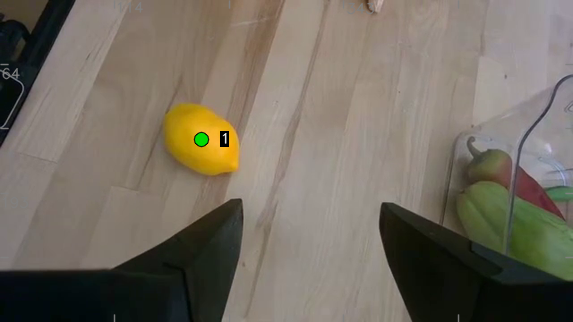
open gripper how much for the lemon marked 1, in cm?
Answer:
It measures about 5.6 cm.
